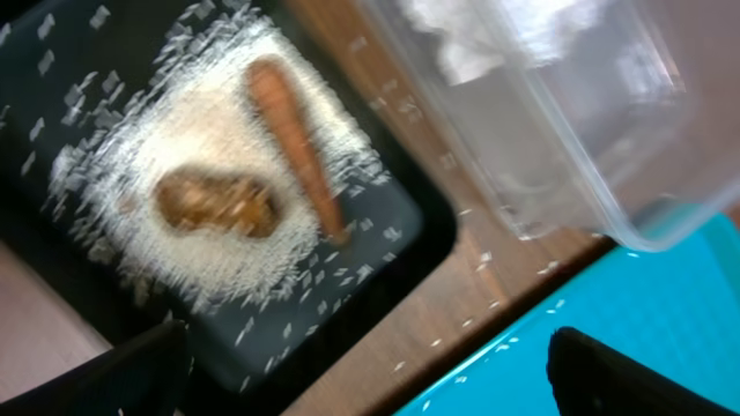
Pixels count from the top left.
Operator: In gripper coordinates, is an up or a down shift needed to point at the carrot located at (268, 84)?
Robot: Up.
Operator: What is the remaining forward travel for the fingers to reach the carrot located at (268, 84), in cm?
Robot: Approximately 14.8 cm.
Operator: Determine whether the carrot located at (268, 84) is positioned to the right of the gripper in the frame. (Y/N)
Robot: N.
